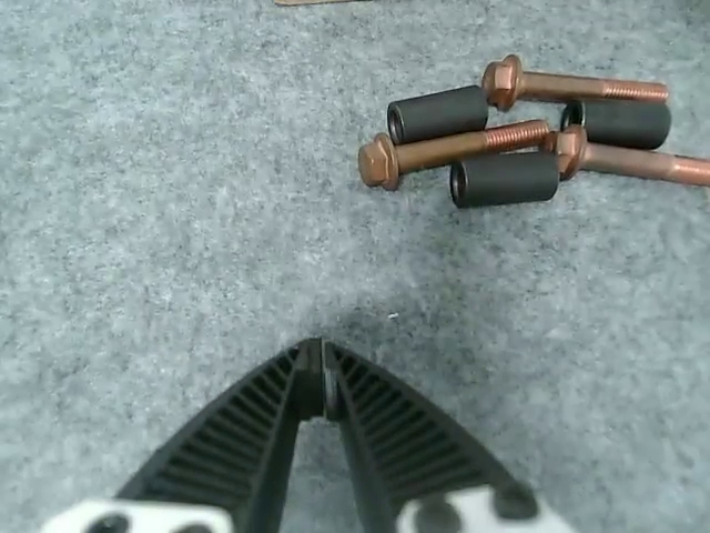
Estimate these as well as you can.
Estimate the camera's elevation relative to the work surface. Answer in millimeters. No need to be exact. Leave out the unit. 162
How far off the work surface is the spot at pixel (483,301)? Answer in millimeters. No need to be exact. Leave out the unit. 0
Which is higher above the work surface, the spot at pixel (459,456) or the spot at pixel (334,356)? spot at pixel (459,456)
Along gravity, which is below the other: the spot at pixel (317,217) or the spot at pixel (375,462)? spot at pixel (317,217)
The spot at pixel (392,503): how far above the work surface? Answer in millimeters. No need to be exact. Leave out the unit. 76
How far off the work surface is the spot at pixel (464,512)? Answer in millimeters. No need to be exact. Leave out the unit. 81
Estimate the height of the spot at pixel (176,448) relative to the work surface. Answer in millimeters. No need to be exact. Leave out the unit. 64
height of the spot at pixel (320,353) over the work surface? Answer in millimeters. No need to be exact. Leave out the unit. 40
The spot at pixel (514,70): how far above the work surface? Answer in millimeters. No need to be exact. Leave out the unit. 18
